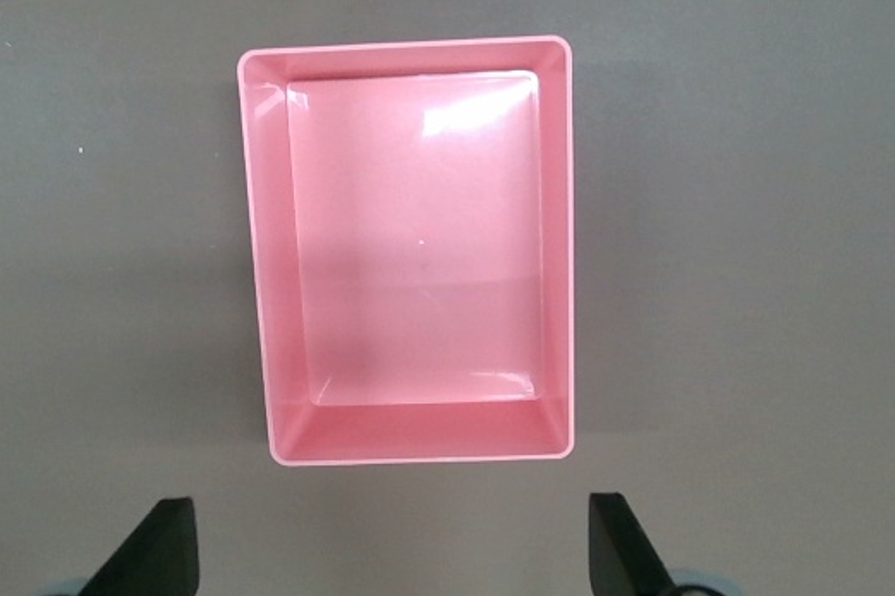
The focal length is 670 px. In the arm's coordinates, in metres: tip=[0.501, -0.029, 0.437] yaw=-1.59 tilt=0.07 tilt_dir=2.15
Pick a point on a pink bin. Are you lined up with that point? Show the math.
Pink bin: pixel (407, 165)
Where the gripper would land: (448, 253)
Offset right in the picture ≈ -0.035 m
Offset up in the picture ≈ 0.078 m
Picture right, in the arm's axes = (cos(yaw), sin(yaw)) = (cos(-1.59), sin(-1.59)) = (-0.019, -1.000)
Picture up, in the arm's axes = (-sin(yaw), cos(yaw)) = (1.000, -0.019)
Move = offset right · picture right + offset up · picture up = -0.035 · (-0.019, -1.000) + 0.078 · (1.000, -0.019) = (0.079, 0.034) m
New position = tip + move = (0.501, -0.029) + (0.079, 0.034) = (0.580, 0.005) m
Distance to move = √(0.079² + 0.034²) = 0.086 m
Lined up (within 0.02 m)? 0.086 ≥ 0.02, so no
